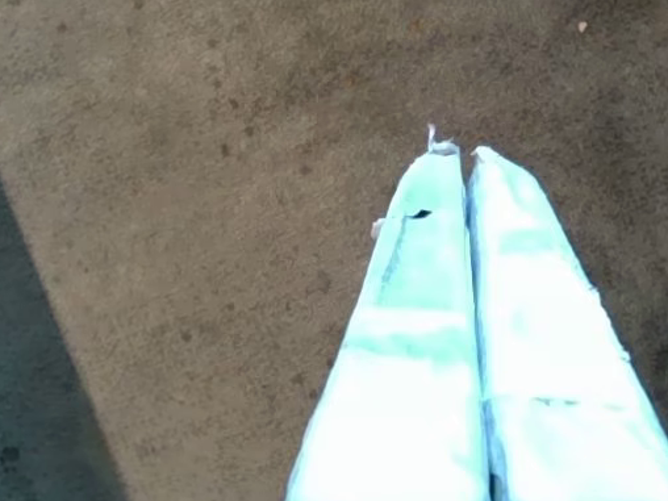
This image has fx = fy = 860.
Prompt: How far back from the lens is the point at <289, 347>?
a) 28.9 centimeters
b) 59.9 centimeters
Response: b

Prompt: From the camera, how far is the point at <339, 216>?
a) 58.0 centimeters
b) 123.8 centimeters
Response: a

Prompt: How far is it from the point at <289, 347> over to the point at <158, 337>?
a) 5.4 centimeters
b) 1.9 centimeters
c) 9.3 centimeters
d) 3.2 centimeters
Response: c

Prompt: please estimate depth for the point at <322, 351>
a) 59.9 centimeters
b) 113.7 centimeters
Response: a

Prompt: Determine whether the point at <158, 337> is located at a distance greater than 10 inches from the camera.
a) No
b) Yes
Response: b

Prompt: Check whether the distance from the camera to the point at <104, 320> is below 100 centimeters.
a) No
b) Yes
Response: b

